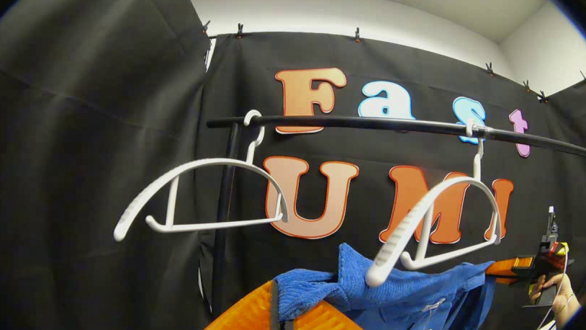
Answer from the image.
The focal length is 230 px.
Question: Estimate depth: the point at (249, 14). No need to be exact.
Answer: 118 centimeters.

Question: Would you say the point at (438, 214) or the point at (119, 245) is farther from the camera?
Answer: The point at (438, 214).

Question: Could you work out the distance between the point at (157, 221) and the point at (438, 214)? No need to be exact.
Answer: 95 centimeters.

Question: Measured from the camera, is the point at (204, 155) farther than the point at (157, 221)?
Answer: Yes.

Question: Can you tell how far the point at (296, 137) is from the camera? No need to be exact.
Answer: 83 centimeters.

